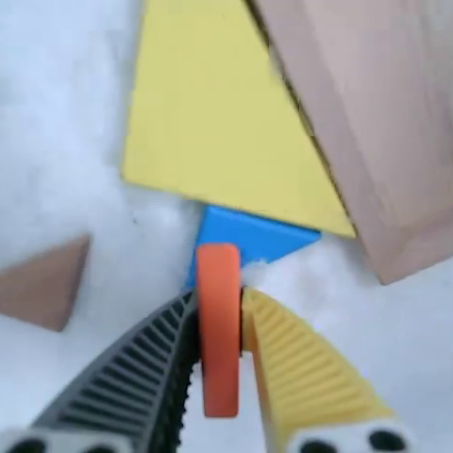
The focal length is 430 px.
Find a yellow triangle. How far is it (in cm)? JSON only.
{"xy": [211, 124], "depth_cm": 11.0}
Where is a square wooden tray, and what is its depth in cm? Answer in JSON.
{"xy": [352, 180], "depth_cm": 11.7}
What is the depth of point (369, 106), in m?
0.116
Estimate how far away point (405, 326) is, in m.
0.145
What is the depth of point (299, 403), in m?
0.085
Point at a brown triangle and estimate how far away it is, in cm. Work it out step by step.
Location: (32, 284)
Opposite edges: (20, 261), (50, 330)
Size in pixels = sqrt((50 - 20)^2 + (330 - 261)^2) = 75 px
True size ≈ 2.4 cm
Depth = focal length * true size / size in pixels = 430 * 2.4 / 75 = 13.8 cm
